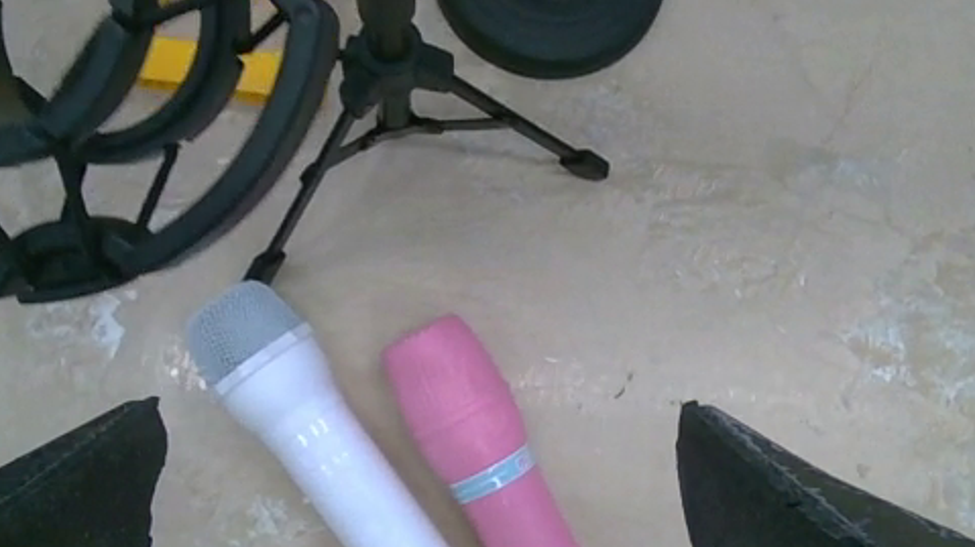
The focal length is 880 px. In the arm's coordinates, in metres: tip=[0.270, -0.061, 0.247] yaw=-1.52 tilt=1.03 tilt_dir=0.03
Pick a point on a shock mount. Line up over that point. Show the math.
Shock mount: at (29, 45)
Going straight down, the gripper lands at: (425, 434)
Error right in the picture ≈ -0.183 m
Error up in the picture ≈ 0.174 m
Picture right, in the arm's axes = (cos(yaw), sin(yaw)) = (cos(-1.52), sin(-1.52)) = (0.051, -0.999)
Picture up, in the arm's axes = (-sin(yaw), cos(yaw)) = (0.999, 0.051)
Move = error right · picture right + error up · picture up = -0.183 · (0.051, -0.999) + 0.174 · (0.999, 0.051) = (0.164, 0.192) m
New position = tip + move = (0.270, -0.061) + (0.164, 0.192) = (0.434, 0.131) m
Distance to move = √(0.164² + 0.192²) = 0.253 m
Lined up already (within 0.02 m)? 0.253 ≥ 0.02, so no
